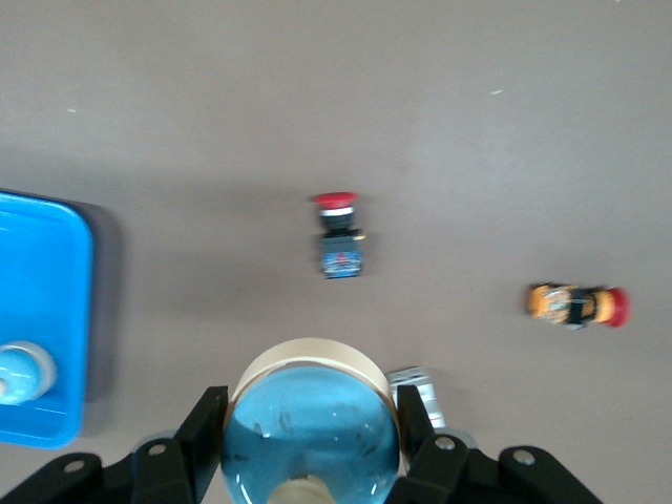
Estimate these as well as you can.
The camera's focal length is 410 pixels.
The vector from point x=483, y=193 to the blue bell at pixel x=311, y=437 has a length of 32.6 centimetres.
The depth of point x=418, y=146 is 38.3 centimetres.
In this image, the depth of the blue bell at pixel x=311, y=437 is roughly 11.8 centimetres.
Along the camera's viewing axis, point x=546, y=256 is 39.6 centimetres out.
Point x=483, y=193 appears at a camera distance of 38.8 centimetres.
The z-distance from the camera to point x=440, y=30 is 36.3 centimetres.
